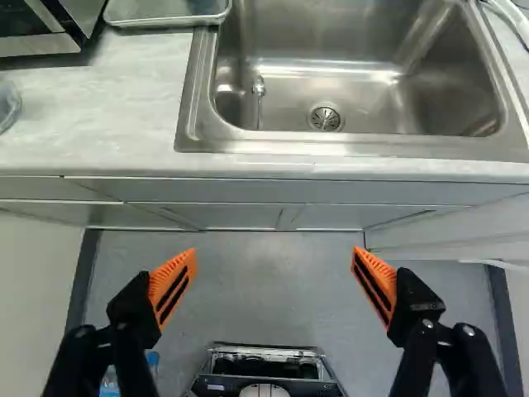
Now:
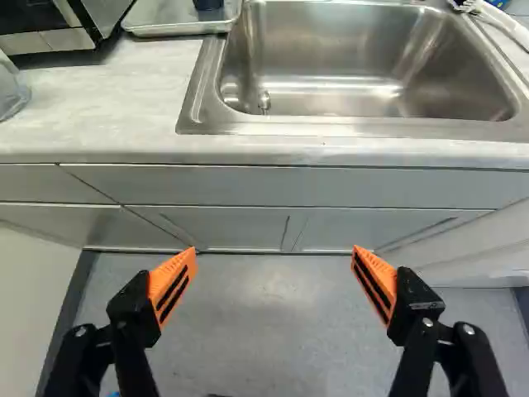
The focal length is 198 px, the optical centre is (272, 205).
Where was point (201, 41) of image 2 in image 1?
[191, 35]
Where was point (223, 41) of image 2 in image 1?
[215, 35]
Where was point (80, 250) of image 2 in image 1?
[83, 229]
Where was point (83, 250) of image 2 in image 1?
[87, 229]
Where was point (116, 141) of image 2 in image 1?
[117, 159]
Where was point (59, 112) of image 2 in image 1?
[55, 125]
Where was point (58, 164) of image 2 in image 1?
[62, 176]
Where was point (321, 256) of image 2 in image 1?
[314, 233]
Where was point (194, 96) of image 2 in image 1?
[189, 107]
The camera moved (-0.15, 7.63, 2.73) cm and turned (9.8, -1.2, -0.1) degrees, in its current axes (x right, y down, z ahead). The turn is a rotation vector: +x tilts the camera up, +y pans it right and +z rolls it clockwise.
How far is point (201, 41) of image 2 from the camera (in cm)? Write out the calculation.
Match in image 1: (191, 35)
Lens distortion: small
With the camera's turn undone = (191, 35) rotated by (-9.8, 1.2, 0.1) degrees = (205, 88)
Shift in y = 88 − 41 = 47 px
Pixels from centre = 88 − 205 = -117 px
Depth = (focal length × move down − pixels from centre × move ahead) / shift = (198 × 7.63 − (-117) × 2.73) / 47 = (1510.74 − (-319.41)) / 47 = 1830.15 / 47 = 38.9 cm
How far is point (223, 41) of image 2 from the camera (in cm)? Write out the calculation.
Match in image 1: (215, 35)
Lens distortion: small
With the camera's turn undone = (215, 35) rotated by (-9.8, 1.2, 0.1) degrees = (226, 87)
Shift in y = 87 − 41 = 46 px
Pixels from centre = 87 − 205 = -118 px
Depth = (focal length × move down − pixels from centre × move ahead) / shift = (198 × 7.63 − (-118) × 2.73) / 46 = (1510.74 − (-322.14)) / 46 = 1832.88 / 46 = 39.8 cm
